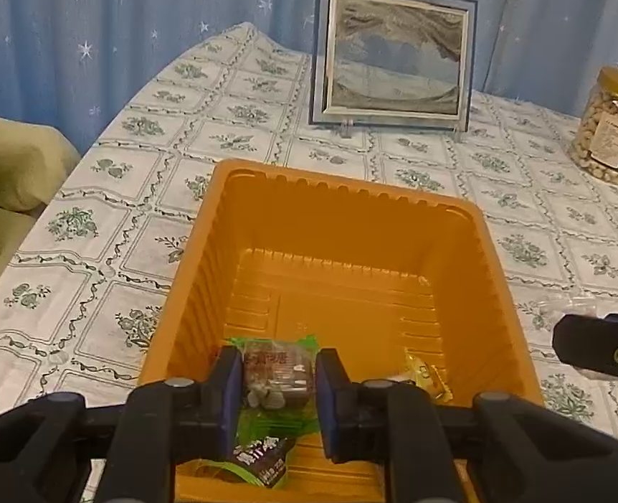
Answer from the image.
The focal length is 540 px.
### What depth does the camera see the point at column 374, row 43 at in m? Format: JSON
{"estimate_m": 0.592}

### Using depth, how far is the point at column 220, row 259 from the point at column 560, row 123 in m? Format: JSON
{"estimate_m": 0.683}

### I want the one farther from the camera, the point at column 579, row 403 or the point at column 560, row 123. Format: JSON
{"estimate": "point at column 560, row 123"}

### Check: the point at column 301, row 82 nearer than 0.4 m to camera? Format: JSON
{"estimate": false}

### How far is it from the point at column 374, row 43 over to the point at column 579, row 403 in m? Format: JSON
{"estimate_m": 0.447}

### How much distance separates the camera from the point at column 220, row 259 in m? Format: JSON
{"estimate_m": 0.366}

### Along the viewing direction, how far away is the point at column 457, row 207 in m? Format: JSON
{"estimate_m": 0.419}

